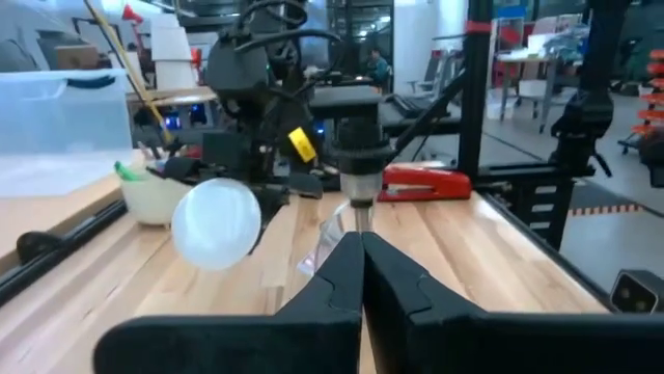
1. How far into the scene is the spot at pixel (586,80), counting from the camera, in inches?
That's 26.4 in.
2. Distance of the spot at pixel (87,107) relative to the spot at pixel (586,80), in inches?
Around 43.4 in.
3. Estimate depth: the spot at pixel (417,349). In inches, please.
Close to 2.2 in.
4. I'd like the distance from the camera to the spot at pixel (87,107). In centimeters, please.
78.9 cm from the camera.
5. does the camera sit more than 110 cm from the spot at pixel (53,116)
no
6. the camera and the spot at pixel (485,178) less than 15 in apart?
no
